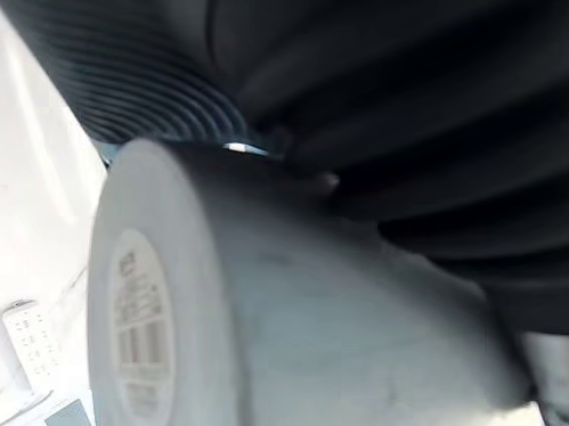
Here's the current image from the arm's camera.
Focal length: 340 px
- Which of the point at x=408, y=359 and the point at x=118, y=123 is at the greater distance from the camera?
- the point at x=118, y=123
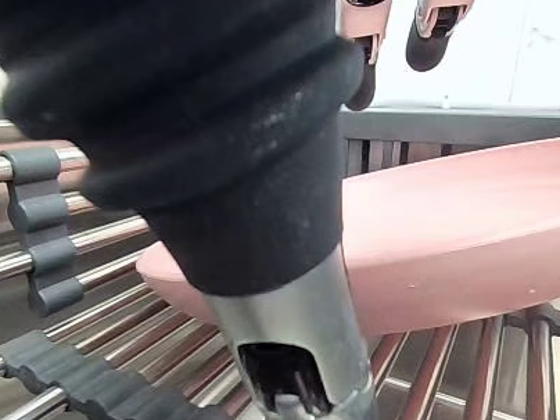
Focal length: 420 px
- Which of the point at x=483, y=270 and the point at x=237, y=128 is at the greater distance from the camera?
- the point at x=483, y=270
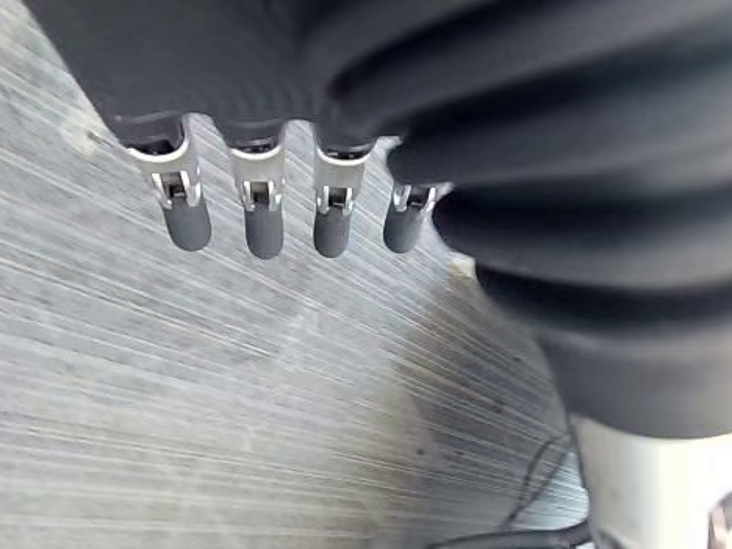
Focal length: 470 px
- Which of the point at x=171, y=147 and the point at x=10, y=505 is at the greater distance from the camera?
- the point at x=10, y=505
